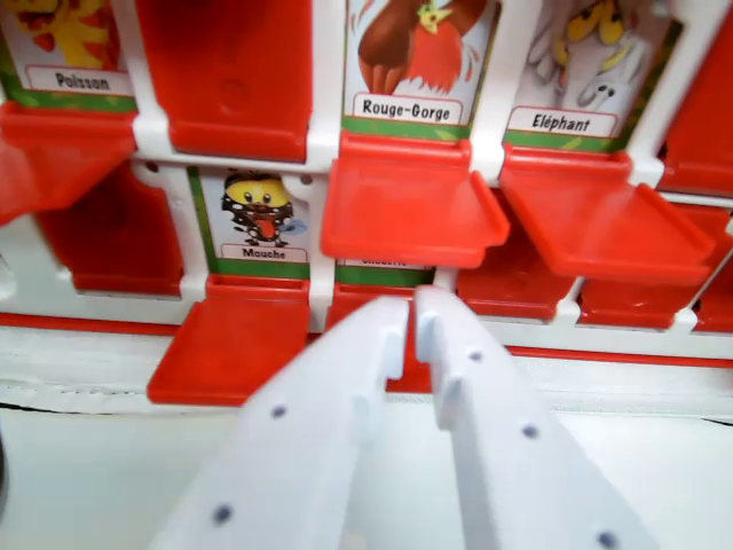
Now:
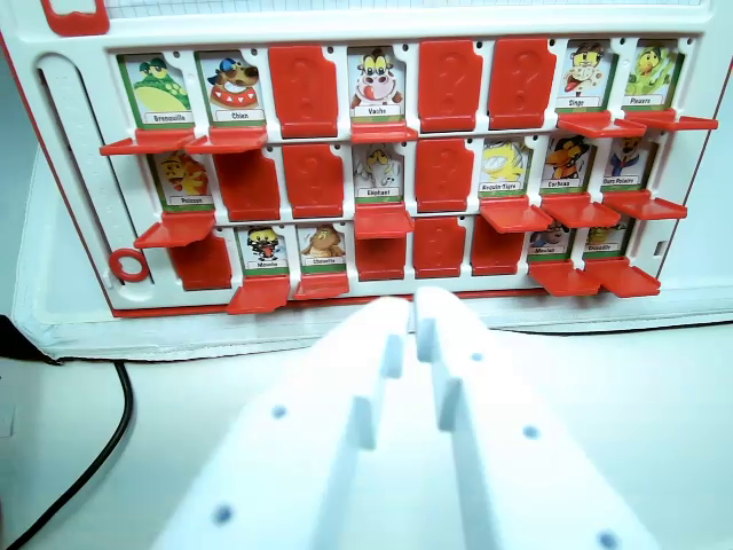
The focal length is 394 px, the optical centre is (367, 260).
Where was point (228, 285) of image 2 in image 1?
[174, 293]
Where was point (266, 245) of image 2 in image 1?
[264, 215]
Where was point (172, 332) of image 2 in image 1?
[63, 361]
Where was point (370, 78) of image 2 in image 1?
out of view
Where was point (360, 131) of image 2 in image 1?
out of view
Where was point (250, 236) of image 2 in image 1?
[229, 191]
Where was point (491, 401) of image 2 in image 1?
on the gripper
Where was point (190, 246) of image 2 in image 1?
[81, 205]
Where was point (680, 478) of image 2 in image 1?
out of view
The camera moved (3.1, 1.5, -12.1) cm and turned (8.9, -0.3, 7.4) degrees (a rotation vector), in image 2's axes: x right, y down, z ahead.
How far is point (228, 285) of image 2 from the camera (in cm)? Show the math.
Match in image 1: (174, 293)
Lens distortion: small
Without the rotation = (174, 293) rotated by (-8.9, 0.3, -7.4) degrees = (181, 381)
Shift in y = 381 − 285 = 96 px
Pixels from centre = 381 − 260 = 121 px
Depth = (focal length × move down − pixels from centre × move ahead) / shift = (394 × 1.5 − 121 × (-12.1)) / 96 = (591 − (-1464.1)) / 96 = 2055.1 / 96 = 21.4 cm
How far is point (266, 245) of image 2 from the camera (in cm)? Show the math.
Match in image 1: (264, 215)
Lens distortion: small
Without the rotation = (264, 215) rotated by (-8.9, 0.3, -7.4) degrees = (266, 290)
Shift in y = 290 − 245 = 45 px
Pixels from centre = 290 − 260 = 30 px
Depth = (focal length × move down − pixels from centre × move ahead) / shift = (394 × 1.5 − 30 × (-12.1)) / 45 = (591 − (-363)) / 45 = 954 / 45 = 21.2 cm
